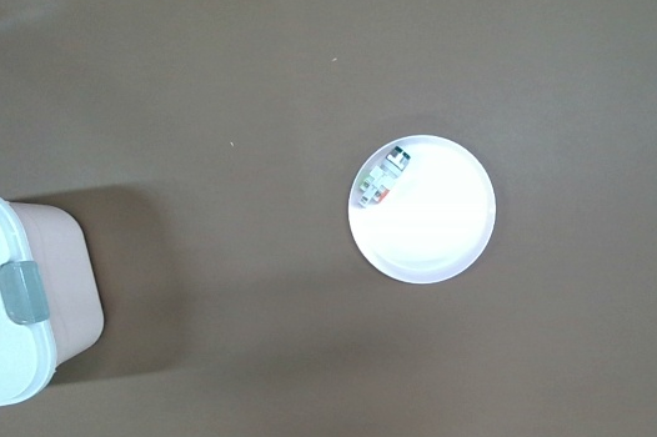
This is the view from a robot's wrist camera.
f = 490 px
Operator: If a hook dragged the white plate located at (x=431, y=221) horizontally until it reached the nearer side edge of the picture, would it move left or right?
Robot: right
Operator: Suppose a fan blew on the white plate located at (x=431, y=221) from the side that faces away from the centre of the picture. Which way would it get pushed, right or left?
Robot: left
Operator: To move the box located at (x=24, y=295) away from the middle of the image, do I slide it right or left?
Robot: left
